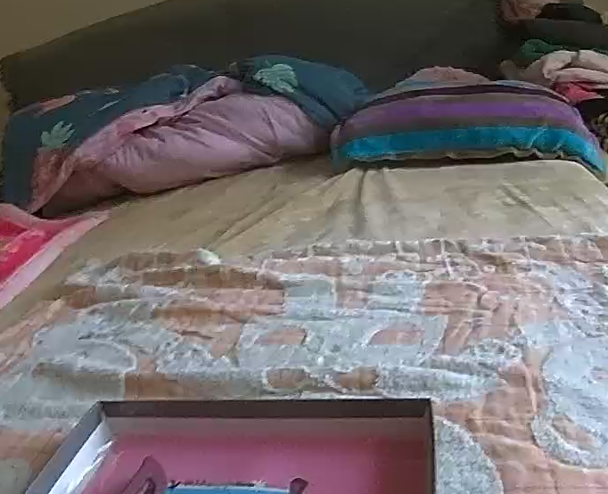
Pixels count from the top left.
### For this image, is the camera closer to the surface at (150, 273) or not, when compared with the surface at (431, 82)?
yes

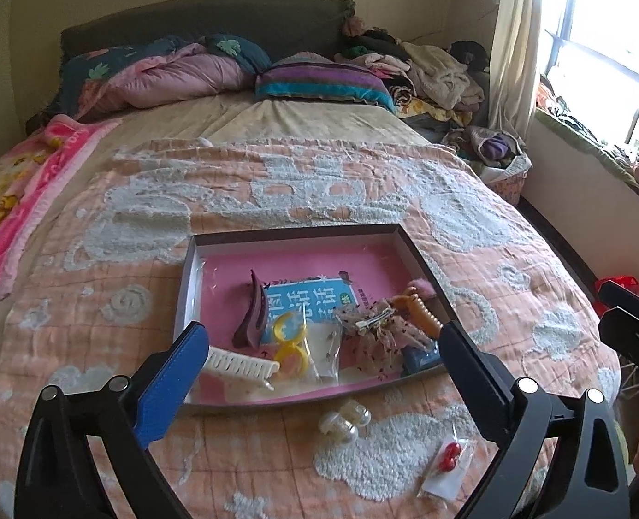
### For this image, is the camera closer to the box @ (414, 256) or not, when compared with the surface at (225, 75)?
yes

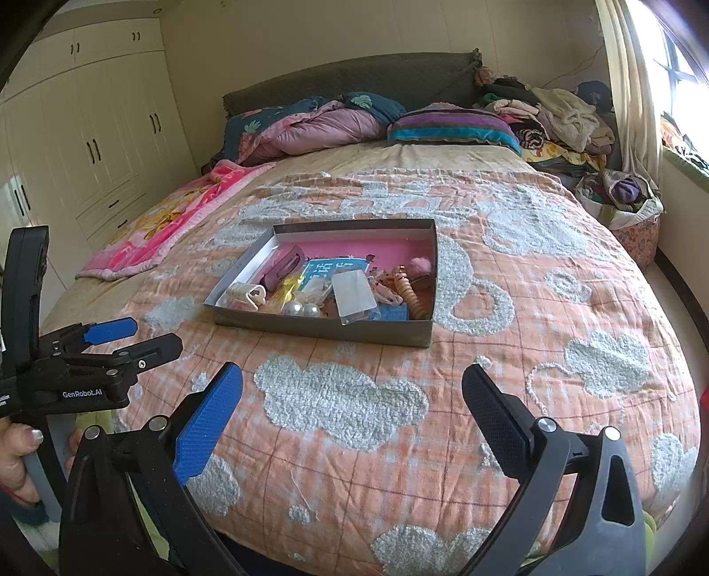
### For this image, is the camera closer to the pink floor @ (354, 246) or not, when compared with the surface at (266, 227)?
yes

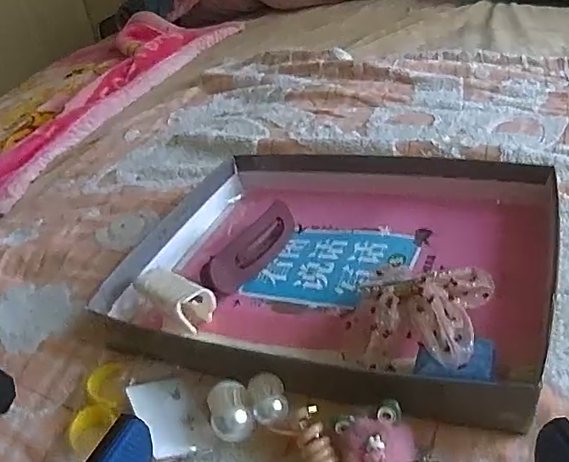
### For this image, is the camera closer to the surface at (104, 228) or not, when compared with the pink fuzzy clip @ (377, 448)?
no

